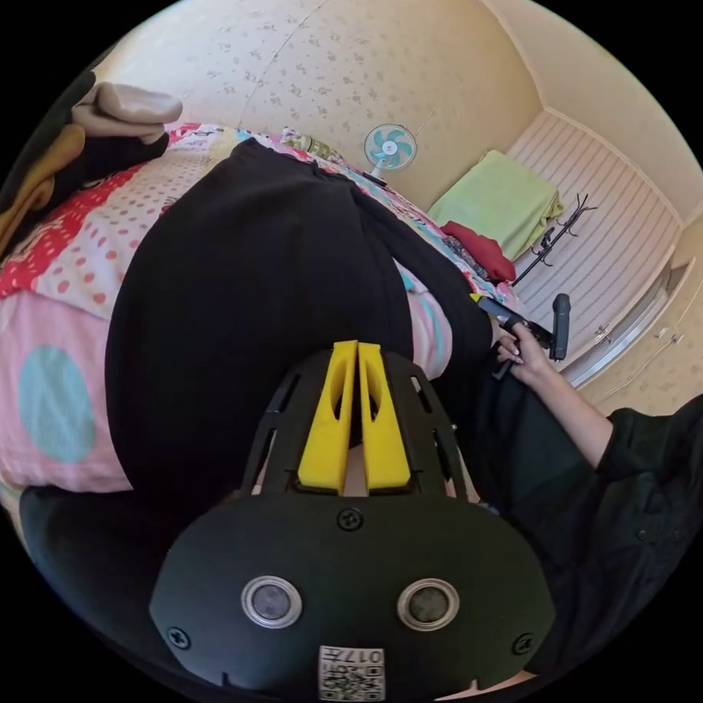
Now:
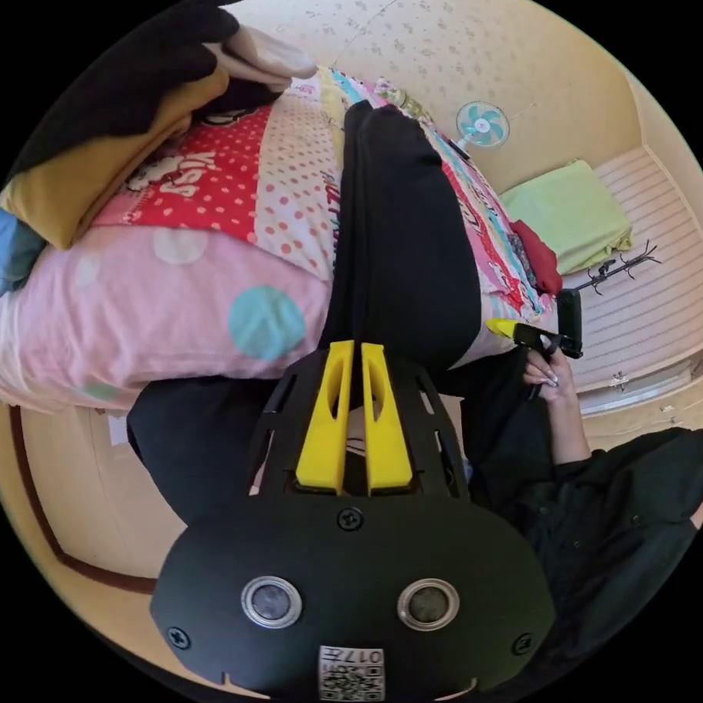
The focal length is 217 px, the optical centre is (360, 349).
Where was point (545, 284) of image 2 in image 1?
[497, 273]
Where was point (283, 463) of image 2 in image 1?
on the gripper
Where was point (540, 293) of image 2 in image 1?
[496, 284]
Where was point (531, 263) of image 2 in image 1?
[476, 258]
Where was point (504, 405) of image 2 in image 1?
[506, 420]
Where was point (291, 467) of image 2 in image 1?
on the gripper
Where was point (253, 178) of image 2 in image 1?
[80, 223]
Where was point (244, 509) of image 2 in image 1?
on the gripper
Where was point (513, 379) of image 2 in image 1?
[505, 385]
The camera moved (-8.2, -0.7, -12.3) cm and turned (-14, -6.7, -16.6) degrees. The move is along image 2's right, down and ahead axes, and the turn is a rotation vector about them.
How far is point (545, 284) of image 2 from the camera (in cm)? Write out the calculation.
Same point in image 1: (497, 273)
Lens distortion: too large to triangulate
Depth ≈ 77.7 cm
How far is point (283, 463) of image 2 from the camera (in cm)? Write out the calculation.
Same point in image 1: it moves with the camera, so can't triangulate
Depth ≈ 6.4 cm
